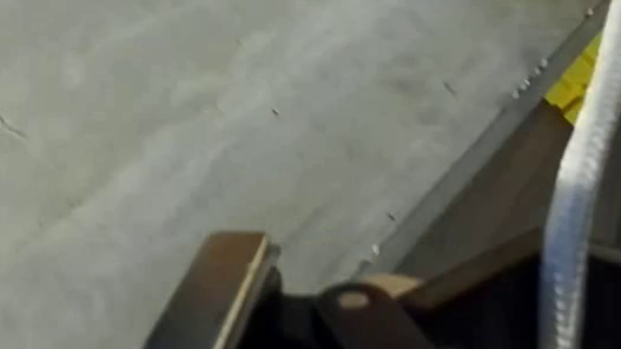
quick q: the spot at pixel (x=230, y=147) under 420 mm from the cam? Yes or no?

No.

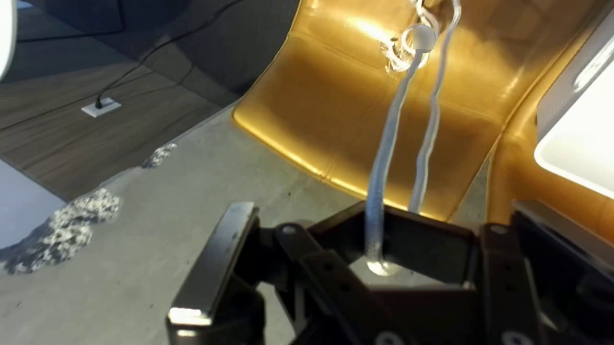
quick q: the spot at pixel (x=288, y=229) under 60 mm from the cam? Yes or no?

No.

